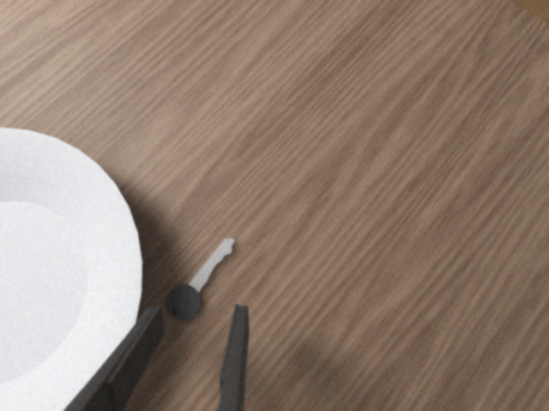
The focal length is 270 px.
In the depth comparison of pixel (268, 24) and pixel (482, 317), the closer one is pixel (482, 317).
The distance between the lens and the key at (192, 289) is 142 mm.
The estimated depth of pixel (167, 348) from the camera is 139 mm.
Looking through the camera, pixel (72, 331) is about 136 mm away.
